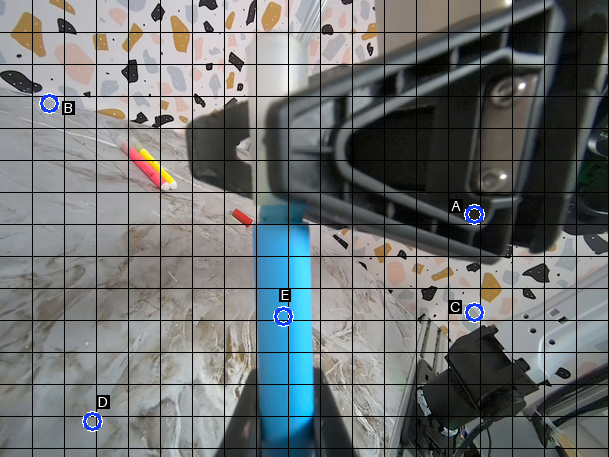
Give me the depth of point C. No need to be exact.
Approximately 0.65 m.
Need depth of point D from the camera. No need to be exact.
Approximately 0.17 m.
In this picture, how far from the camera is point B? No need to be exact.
Approximately 0.42 m.
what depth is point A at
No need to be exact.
Approximately 0.08 m.
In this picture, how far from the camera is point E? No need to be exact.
Approximately 0.06 m.
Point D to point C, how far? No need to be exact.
Approximately 0.74 m.
